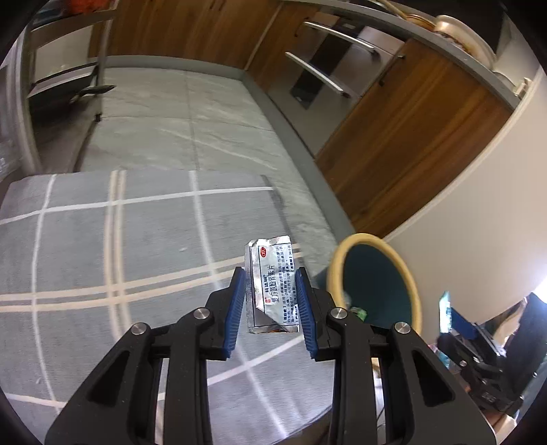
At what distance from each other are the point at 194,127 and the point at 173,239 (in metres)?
0.690

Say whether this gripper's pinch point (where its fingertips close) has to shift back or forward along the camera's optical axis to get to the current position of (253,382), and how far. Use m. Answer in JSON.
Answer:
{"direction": "forward", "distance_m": 0.055}

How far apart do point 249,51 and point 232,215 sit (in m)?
1.480

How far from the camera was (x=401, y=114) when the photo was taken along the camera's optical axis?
0.469 meters

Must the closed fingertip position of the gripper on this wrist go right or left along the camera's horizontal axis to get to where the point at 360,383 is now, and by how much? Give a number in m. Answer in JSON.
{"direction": "right", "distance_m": 0.026}

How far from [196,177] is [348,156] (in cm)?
54.0

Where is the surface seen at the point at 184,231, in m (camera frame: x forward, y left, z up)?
(0.259, 0.113, -0.009)

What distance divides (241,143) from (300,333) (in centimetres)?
78.2

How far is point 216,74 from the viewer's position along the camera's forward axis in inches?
47.74

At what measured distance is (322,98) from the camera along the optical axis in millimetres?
721

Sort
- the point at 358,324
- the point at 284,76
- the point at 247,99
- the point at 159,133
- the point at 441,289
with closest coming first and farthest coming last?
the point at 358,324 < the point at 441,289 < the point at 159,133 < the point at 284,76 < the point at 247,99

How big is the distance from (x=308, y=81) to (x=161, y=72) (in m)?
0.967

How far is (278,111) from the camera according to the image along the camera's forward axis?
3.223 feet

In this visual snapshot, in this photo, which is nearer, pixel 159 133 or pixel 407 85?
pixel 407 85

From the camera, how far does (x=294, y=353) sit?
0.227 meters

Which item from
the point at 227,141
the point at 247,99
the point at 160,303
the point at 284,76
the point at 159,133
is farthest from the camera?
the point at 247,99

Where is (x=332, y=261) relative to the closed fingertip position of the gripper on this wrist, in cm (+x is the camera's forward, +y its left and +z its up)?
(17.6, -9.4, -2.1)

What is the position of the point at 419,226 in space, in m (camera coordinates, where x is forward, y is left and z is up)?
(0.386, -0.332, -0.005)

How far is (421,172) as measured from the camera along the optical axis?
0.452 meters

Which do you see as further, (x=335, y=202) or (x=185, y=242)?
(x=335, y=202)

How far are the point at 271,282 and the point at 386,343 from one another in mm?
71

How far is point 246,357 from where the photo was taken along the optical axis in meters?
0.202

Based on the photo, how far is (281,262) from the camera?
0.123 metres

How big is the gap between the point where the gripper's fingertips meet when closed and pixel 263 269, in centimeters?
1.3

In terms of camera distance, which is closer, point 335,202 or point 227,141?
point 335,202

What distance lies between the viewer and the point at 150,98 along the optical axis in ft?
2.501

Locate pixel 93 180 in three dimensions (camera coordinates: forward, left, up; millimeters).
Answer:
(223, 262, 65)
